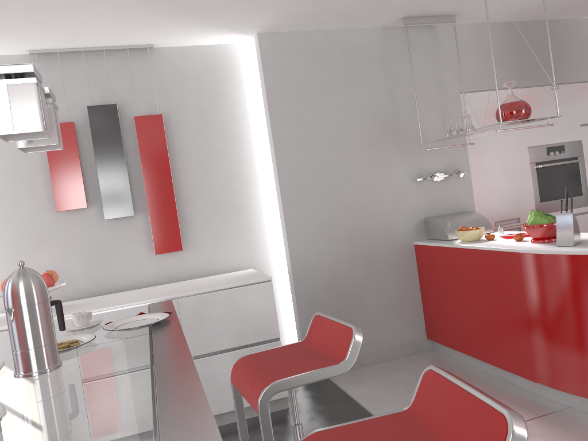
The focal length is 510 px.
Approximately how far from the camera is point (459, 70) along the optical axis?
422 cm

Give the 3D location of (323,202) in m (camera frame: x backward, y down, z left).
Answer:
(-3.87, -0.13, -0.22)

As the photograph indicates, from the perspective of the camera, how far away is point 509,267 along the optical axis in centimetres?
305

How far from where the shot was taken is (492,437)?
41.1 inches

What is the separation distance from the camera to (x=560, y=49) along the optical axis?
451 centimetres

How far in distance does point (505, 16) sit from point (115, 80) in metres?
3.14

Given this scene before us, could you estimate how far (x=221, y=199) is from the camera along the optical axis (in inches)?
152

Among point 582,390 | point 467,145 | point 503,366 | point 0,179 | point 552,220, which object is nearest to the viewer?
point 582,390

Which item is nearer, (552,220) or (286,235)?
(552,220)

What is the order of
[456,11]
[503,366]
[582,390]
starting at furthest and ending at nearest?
[456,11] → [503,366] → [582,390]

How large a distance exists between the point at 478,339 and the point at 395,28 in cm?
245

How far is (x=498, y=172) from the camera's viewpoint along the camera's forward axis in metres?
4.32

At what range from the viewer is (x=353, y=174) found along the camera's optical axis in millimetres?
3943

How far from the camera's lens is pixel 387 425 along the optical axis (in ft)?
4.23

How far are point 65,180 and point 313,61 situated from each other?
6.50ft

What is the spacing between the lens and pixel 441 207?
13.6 feet

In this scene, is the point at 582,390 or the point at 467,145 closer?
the point at 582,390

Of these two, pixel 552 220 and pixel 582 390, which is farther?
pixel 552 220

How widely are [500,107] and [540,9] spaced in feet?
5.00

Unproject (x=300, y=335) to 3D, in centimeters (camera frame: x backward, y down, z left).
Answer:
(-383, 87, -5)

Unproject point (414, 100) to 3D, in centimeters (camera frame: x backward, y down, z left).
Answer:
(-409, -96, -97)

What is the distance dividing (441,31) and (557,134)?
4.64 feet

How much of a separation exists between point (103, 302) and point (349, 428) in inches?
90.8
